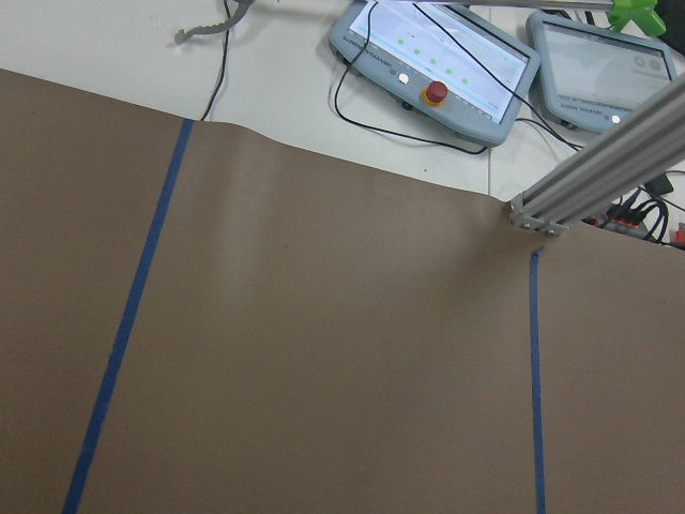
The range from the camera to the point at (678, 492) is 50.2 cm.
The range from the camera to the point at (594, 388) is 52.1 cm.
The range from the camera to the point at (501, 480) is 45.7 cm.
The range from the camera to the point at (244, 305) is 44.8 cm.
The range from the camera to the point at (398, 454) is 44.0 cm.
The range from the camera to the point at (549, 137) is 78.4 cm.
